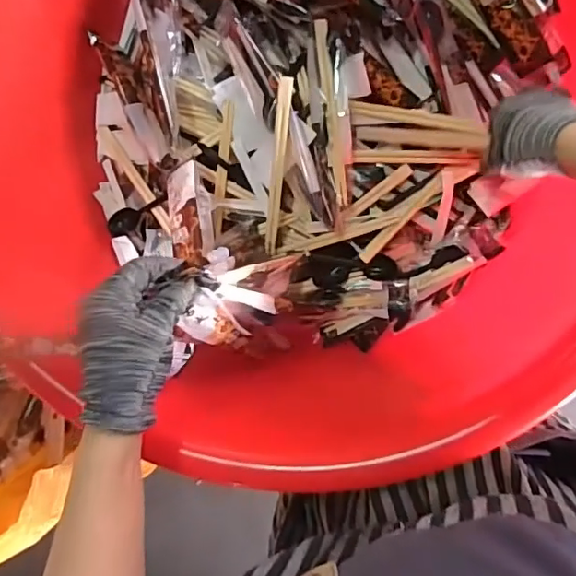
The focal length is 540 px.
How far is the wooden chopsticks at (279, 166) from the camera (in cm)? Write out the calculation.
Endpoints: (286, 75), (271, 254)
Actual size ≈ 18.8 cm
Size in pixels = √((286 - 271)² + (254 - 75)²) = 180 px
Depth = focal length · actual size / size in pixels = 540 · 18.8 / 180 = 56.4 cm
